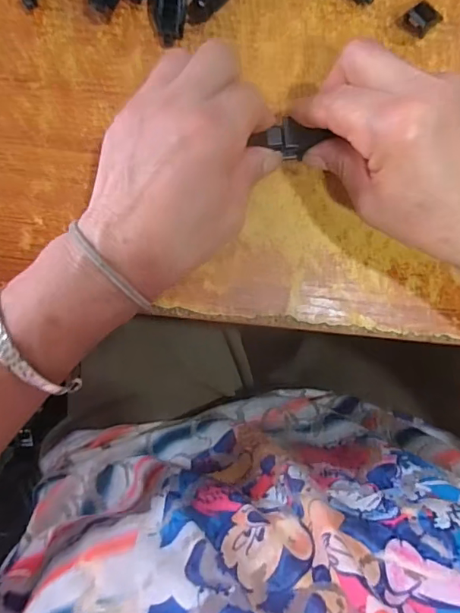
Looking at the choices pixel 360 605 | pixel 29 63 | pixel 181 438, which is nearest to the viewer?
pixel 360 605

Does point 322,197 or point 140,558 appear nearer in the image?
point 140,558

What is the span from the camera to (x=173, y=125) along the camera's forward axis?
22.1 cm

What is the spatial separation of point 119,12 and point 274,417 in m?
0.308

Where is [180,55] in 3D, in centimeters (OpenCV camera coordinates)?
(-2.6, -13.1, 24.9)

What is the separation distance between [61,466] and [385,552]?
0.305 metres

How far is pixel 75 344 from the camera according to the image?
0.787ft

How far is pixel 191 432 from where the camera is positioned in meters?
0.383

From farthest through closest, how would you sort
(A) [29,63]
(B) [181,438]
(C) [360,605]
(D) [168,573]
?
(B) [181,438], (A) [29,63], (D) [168,573], (C) [360,605]

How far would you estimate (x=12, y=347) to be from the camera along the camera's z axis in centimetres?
23.3

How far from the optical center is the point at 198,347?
0.436 m

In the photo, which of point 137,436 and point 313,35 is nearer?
point 313,35

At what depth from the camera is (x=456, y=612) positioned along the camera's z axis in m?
0.187

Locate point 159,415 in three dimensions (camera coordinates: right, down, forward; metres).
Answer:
(-0.057, 0.087, 0.416)

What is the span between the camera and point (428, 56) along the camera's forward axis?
1.010 ft

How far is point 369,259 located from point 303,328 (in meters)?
0.058

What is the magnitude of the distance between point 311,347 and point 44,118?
1.066 ft

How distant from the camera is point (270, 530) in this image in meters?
0.233

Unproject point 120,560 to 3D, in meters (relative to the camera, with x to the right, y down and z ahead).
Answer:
(-0.047, 0.110, 0.231)

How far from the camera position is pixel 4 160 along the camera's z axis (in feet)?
0.936

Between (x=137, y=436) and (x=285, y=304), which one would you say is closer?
(x=285, y=304)

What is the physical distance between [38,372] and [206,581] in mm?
114
